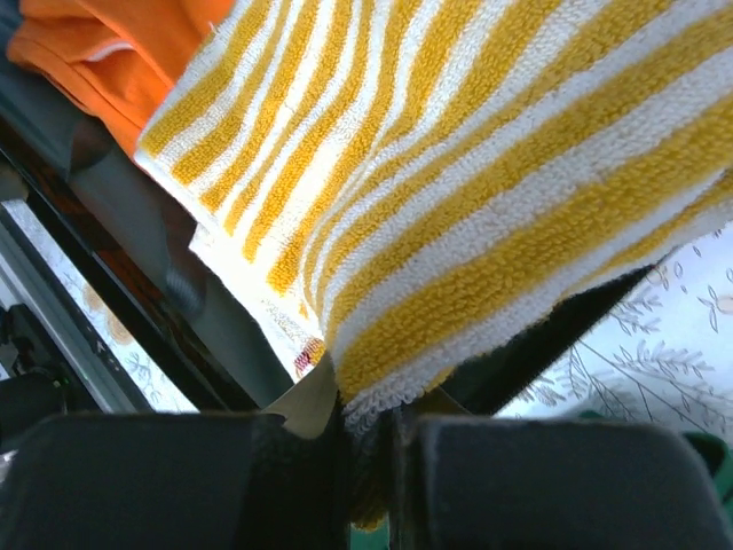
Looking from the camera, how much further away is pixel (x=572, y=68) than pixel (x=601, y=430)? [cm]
Pixel (x=572, y=68) is farther by 5.7 centimeters.
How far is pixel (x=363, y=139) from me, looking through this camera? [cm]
I'd estimate 13.8 centimeters.
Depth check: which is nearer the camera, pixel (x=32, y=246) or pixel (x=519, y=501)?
Pixel (x=519, y=501) is nearer.
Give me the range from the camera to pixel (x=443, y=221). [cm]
Looks like 9.6 centimeters.
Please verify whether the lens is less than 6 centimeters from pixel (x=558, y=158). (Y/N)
N
